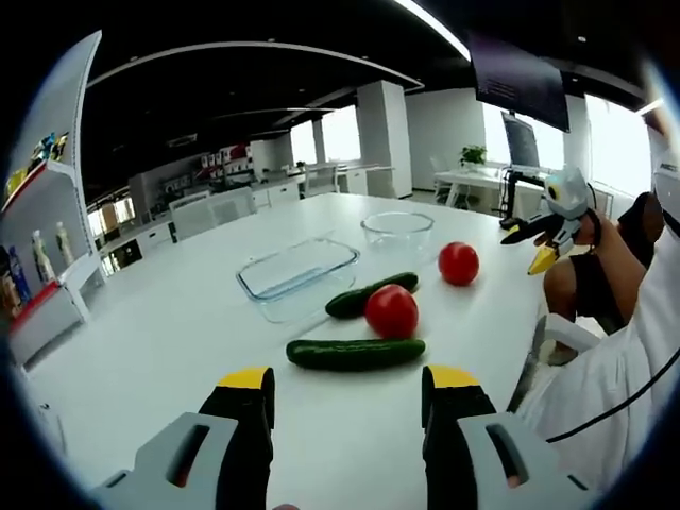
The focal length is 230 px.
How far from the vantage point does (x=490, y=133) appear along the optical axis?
322.1 centimetres

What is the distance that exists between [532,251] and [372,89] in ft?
14.158

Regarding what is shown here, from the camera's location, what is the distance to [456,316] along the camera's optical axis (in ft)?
0.952

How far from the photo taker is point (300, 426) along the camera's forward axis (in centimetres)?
17.1

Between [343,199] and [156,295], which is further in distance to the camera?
[343,199]

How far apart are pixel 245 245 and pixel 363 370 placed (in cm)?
56.6

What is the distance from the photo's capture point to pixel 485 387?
17.8cm

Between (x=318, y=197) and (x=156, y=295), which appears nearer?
(x=156, y=295)

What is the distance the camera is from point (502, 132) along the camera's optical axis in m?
3.033

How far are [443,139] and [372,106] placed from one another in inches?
66.18

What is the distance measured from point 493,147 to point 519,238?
4.439 meters

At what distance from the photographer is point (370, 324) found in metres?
0.264

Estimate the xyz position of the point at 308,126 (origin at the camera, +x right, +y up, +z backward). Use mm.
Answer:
(-1165, 3947, -5882)

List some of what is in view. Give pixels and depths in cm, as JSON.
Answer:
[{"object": "cucumber", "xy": [356, 353], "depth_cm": 22.4}]

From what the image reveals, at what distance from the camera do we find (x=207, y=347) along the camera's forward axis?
0.272 m

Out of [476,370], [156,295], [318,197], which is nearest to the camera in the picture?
[476,370]

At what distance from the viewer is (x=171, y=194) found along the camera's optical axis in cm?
464.5

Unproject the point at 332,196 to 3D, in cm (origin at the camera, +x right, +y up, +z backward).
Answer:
(-8.8, 35.6, -125.8)
